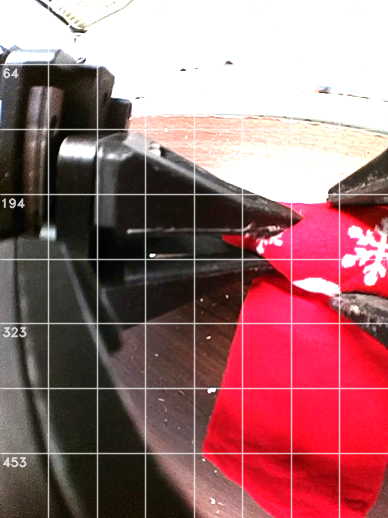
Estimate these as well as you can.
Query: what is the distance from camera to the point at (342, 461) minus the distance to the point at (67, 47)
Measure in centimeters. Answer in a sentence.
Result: Depth difference is -41.4 cm.
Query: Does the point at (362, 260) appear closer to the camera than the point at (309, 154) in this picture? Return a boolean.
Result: True
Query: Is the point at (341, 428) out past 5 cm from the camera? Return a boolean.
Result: True
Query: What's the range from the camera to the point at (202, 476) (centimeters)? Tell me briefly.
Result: 11.3 cm.
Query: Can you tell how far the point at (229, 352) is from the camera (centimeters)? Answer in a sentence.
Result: The point at (229, 352) sits about 12.7 cm away.
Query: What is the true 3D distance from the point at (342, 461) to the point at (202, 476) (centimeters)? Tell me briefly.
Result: ~7.5 cm
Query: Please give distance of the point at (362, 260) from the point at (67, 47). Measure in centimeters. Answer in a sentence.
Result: The distance is about 77.2 cm.
